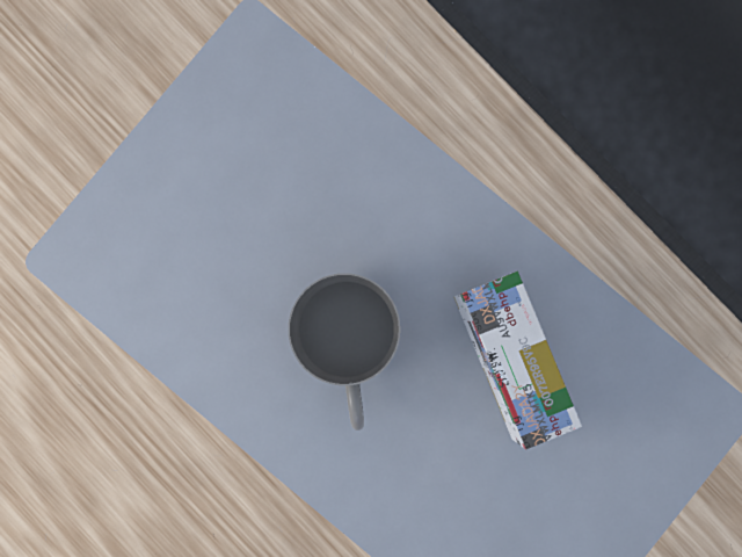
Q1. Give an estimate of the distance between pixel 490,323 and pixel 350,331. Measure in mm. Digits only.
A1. 121

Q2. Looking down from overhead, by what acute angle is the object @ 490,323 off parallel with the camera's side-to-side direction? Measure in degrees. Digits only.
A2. 68

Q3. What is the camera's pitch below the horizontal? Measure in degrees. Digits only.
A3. 87

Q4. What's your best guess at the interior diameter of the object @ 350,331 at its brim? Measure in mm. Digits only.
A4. 79

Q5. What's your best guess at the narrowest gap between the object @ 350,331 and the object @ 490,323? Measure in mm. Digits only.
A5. 51

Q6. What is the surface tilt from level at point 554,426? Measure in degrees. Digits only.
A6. 0

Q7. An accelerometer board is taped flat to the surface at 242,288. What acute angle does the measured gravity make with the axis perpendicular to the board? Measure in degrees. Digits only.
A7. 0

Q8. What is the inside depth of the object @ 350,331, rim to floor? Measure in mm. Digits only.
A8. 74

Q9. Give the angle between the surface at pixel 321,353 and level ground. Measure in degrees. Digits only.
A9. 0

